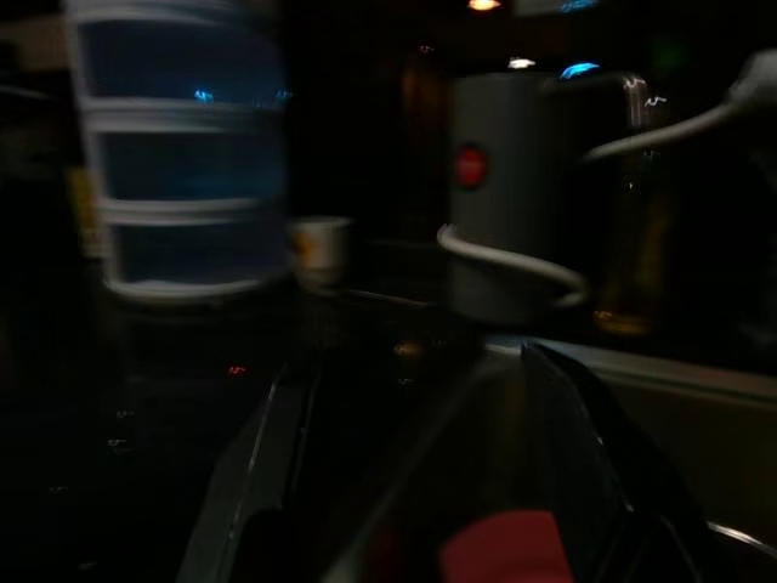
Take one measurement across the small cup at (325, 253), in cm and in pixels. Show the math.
Physical size ≈ 6.9 cm
Opposite edges: (294, 253), (347, 253)
Size in pixels = 347 - 294 = 53 px
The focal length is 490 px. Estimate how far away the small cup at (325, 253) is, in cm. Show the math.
Distance = focal length * physical size / size in pixels = 490 * 6.9 / 53 = 63.8 cm
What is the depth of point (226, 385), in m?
0.378
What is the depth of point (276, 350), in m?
0.444
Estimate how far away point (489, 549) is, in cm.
31.4
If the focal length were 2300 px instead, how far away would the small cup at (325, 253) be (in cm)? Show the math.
Distance = focal length * physical size / size in pixels = 2300 * 6.9 / 53 = 299.4 cm
